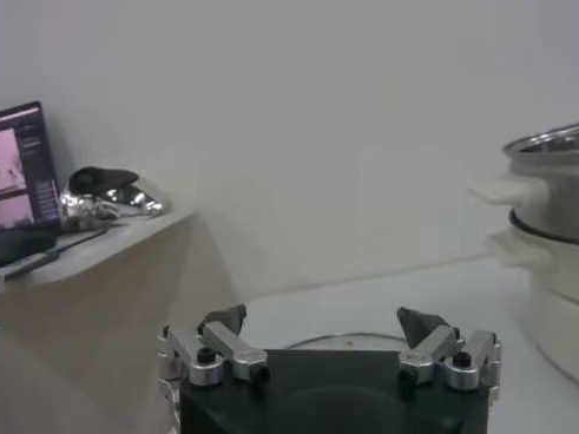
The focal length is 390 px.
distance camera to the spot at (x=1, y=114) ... 0.82 metres
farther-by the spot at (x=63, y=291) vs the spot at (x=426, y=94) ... 0.21 metres
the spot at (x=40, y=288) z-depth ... 0.89 metres
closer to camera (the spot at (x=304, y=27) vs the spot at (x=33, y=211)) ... The spot at (x=304, y=27)
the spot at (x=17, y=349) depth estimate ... 0.92 metres
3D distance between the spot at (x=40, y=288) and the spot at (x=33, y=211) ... 0.19 metres
